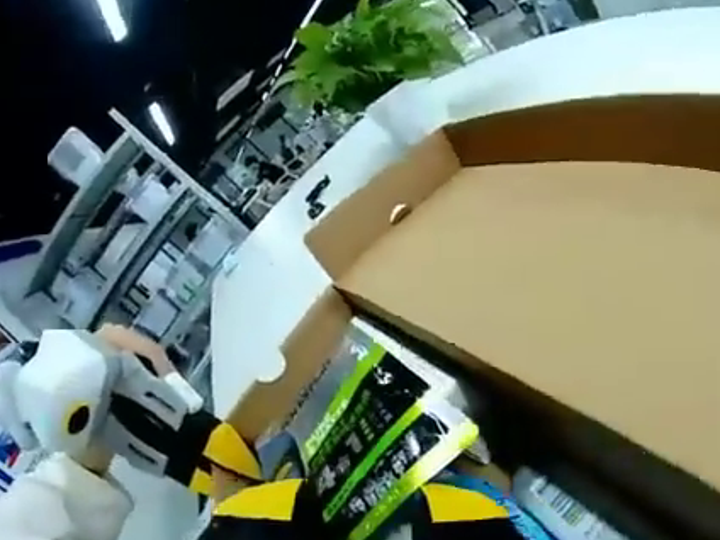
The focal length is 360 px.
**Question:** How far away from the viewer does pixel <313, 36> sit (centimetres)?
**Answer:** 55.7

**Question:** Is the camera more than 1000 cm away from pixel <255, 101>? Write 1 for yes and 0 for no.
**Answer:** 0

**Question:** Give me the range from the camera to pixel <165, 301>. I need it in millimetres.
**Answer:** 2233

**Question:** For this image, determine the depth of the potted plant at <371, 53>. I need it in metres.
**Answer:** 0.559

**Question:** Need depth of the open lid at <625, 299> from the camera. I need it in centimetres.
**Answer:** 9.4

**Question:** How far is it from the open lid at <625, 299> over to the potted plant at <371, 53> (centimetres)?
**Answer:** 61.6

